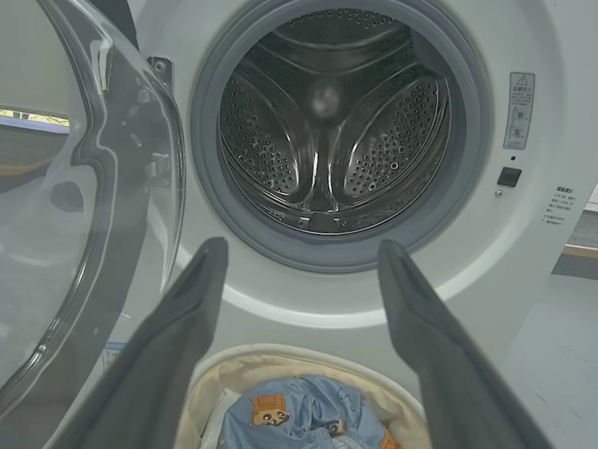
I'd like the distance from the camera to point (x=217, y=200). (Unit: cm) It's 46.9 cm away.
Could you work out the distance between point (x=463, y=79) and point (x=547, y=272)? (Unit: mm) That's roughly 278 mm.
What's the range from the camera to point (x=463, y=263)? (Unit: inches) Looks like 19.7 in.
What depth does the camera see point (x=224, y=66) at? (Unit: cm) Somewhere near 39.1 cm.
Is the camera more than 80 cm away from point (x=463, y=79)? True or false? false
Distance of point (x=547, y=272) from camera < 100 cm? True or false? true
